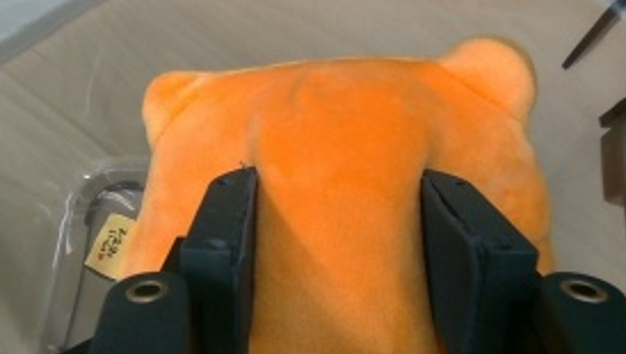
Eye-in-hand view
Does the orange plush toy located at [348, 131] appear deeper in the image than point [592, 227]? Nope
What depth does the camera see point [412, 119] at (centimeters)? 12.2 cm
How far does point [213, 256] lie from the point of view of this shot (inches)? 2.9 in
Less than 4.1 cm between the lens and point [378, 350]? Nope
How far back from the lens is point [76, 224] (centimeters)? 24.8 cm
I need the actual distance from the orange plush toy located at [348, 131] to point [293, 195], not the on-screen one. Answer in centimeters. 2.3 cm
